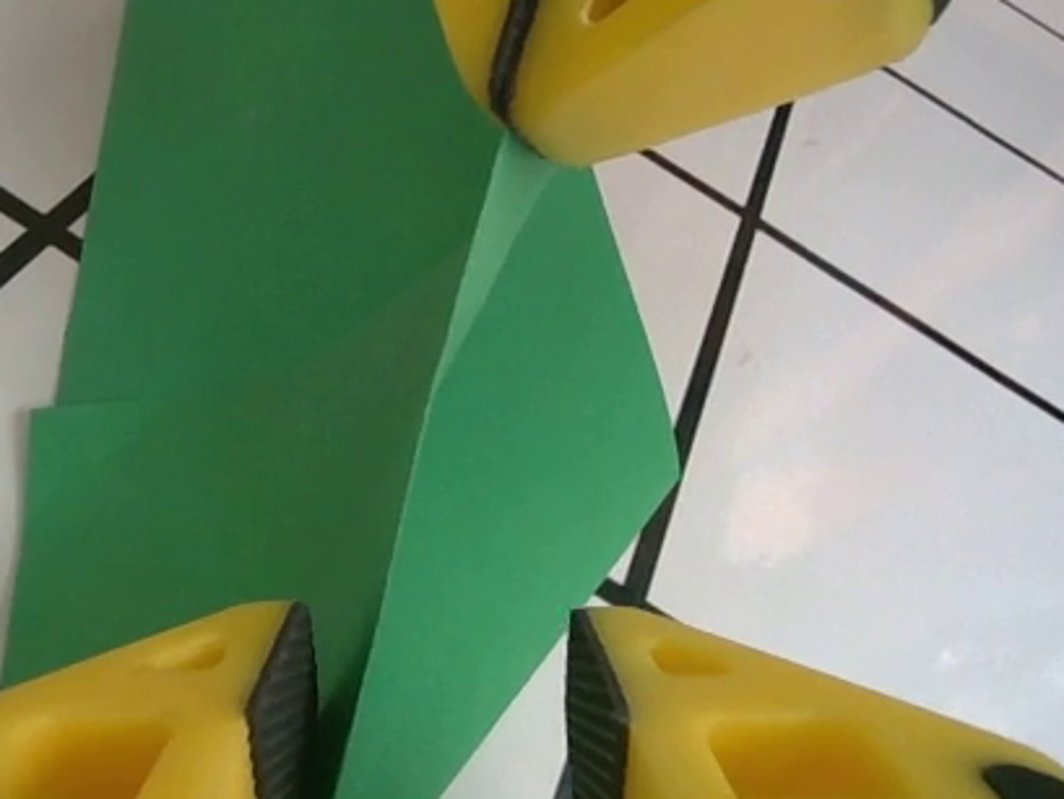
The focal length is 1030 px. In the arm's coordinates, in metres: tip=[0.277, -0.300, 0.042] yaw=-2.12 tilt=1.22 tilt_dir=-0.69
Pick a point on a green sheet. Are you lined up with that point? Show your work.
Green sheet: pixel (360, 391)
Where the gripper would land if it went straight down: (337, 756)
Gap right in the picture: about -0.004 m
Gap up in the picture: about 0.041 m
Picture right, in the arm's axes = (cos(yaw), sin(yaw)) = (cos(-2.12), sin(-2.12)) = (-0.522, -0.853)
Picture up, in the arm's axes = (-sin(yaw), cos(yaw)) = (0.853, -0.522)
Move = gap right * picture right + gap up * picture up = -0.004 * (-0.522, -0.853) + 0.041 * (0.853, -0.522) = (0.037, -0.018) m
Goal = tip + move = (0.277, -0.300) + (0.037, -0.018) = (0.314, -0.318) m
Distance to move = sqrt(0.037^2 + (-0.018)^2) = 0.041 m
Lined up (within 0.02 m)? 0.041 >= 0.02, so no
